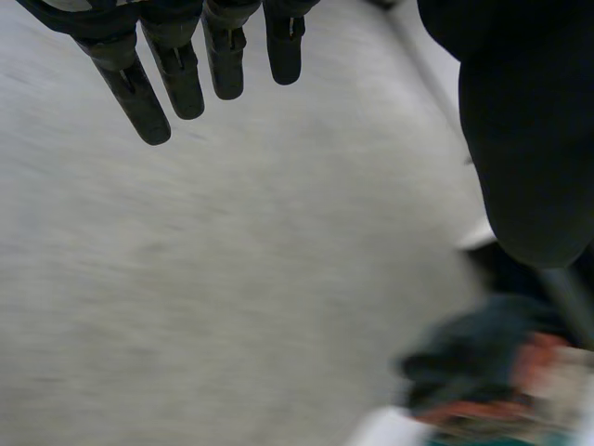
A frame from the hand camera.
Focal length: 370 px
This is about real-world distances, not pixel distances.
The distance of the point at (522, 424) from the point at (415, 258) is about 91 centimetres.
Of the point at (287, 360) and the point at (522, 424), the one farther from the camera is the point at (287, 360).
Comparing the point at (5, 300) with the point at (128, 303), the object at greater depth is the point at (128, 303).
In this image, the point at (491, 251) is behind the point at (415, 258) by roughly 31 centimetres.
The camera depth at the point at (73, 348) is 55 centimetres.
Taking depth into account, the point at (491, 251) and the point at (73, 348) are 169 centimetres apart.
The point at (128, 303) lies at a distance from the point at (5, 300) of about 17 centimetres.
